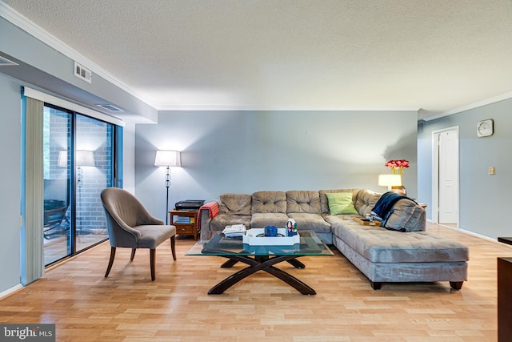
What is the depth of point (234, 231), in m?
3.018
